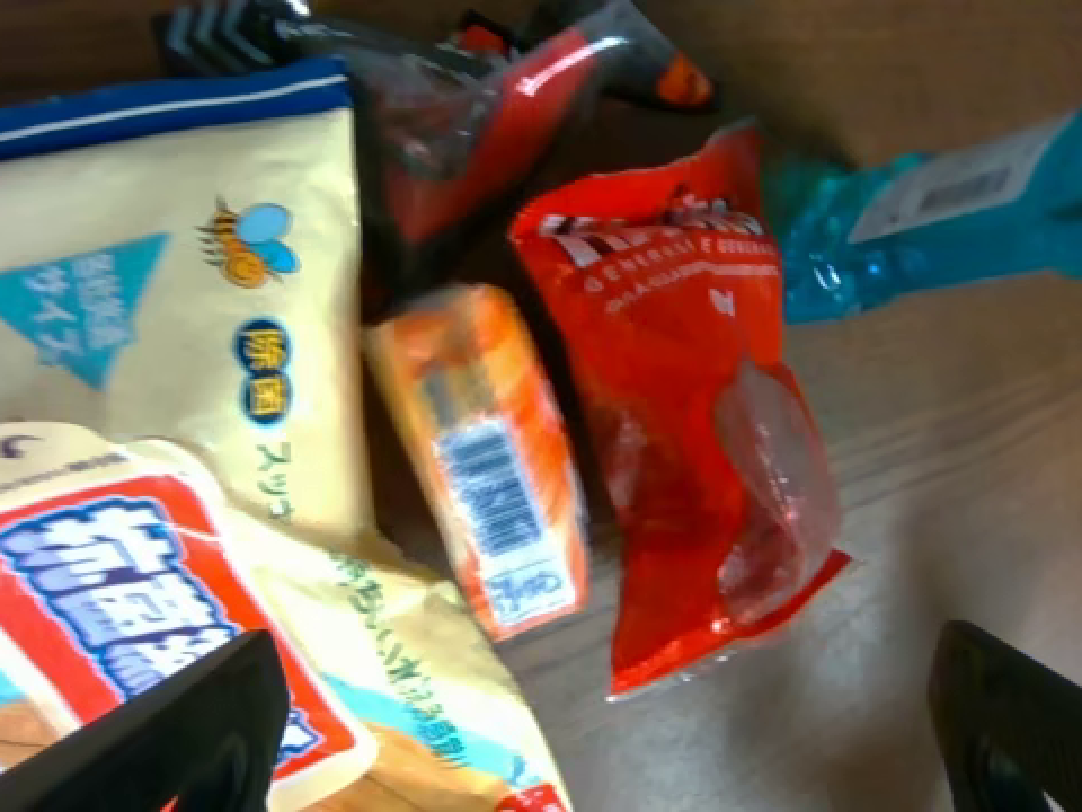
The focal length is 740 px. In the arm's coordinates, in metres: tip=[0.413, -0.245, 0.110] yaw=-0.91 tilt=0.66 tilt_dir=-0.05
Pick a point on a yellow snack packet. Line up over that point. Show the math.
Yellow snack packet: pixel (82, 571)
Where the gripper would land: (448, 563)
Offset right in the image ≈ -0.069 m
Offset up in the image ≈ 0.004 m
Image right, in the arm's axes = (cos(yaw), sin(yaw)) = (cos(-0.91), sin(-0.91)) = (0.614, -0.790)
Image up, in the arm's axes = (-sin(yaw), cos(yaw)) = (0.790, 0.614)
Move = offset right × image right + offset up × image up = -0.069 × (0.614, -0.790) + 0.004 × (0.790, 0.614) = (-0.039, 0.057) m
Target = tip + move = (0.413, -0.245) + (-0.039, 0.057) = (0.374, -0.188) m
Distance to move = √((-0.039)² + 0.057²) = 0.069 m
Lined up already (within 0.02 m)? 0.069 ≥ 0.02, so no
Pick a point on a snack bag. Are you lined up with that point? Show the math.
Snack bag: pixel (643, 244)
Where the gripper would land: (448, 563)
Offset right in the image ≈ 0.044 m
Offset up in the image ≈ 0.076 m
Image right, in the arm's axes = (cos(yaw), sin(yaw)) = (cos(-0.91), sin(-0.91)) = (0.614, -0.790)
Image up, in the arm's axes = (-sin(yaw), cos(yaw)) = (0.790, 0.614)
Move = offset right × image right + offset up × image up = 0.044 × (0.614, -0.790) + 0.076 × (0.790, 0.614) = (0.087, 0.012) m
Target = tip + move = (0.413, -0.245) + (0.087, 0.012) = (0.500, -0.233) m
Distance to move = √(0.087² + 0.012²) = 0.088 m
Lined up (within 0.02 m)? 0.088 ≥ 0.02, so no
